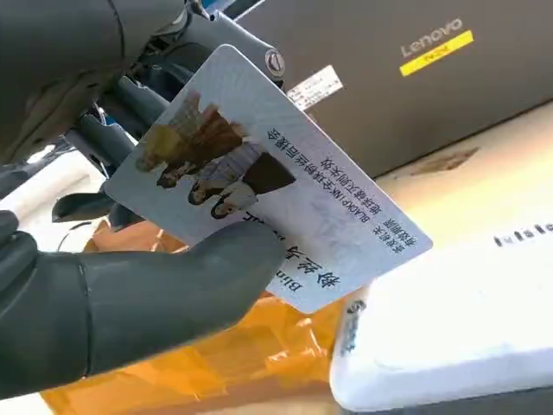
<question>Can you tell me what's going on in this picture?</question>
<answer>A dark robotic hand holds up a pale card printed with a group of people and Chinese text, with a Lenovo laptop, a white object and something orange and shiny behind it.</answer>
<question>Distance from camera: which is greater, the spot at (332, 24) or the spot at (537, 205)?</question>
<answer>The more distant is the spot at (332, 24).</answer>
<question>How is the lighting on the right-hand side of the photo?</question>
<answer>Very bright, somewhat washed out</answer>
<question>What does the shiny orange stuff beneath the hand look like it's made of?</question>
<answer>Thin, glossy plastic</answer>
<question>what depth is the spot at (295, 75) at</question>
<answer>Roughly 39.7 cm from the viewpoint.</answer>
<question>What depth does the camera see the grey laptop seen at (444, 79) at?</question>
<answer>Looks like 38.8 cm.</answer>
